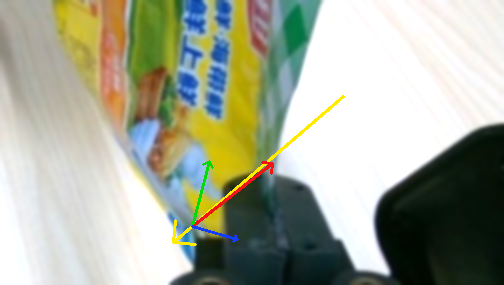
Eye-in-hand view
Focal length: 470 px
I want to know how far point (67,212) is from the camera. Its depth is about 24.2 cm.
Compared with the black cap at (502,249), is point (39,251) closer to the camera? No
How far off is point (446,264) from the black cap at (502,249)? About 2.3 cm, straight-line.
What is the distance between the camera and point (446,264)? I'd estimate 14.5 cm.
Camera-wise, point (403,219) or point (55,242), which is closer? That's point (403,219).
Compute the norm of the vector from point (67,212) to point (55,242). It's about 1.7 cm.
